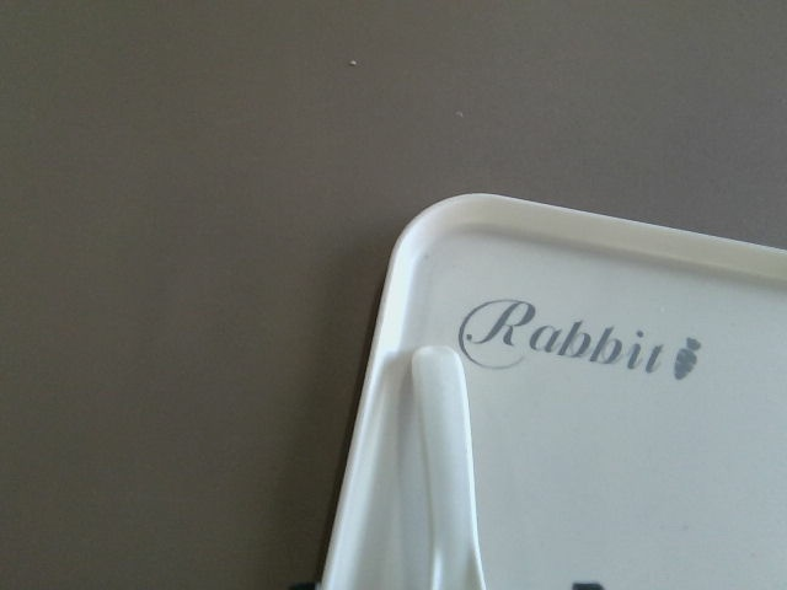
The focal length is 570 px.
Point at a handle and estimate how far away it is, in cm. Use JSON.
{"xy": [438, 374], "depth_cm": 19.7}
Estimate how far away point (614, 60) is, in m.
0.255
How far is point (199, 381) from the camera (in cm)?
19.7
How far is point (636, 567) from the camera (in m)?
0.182
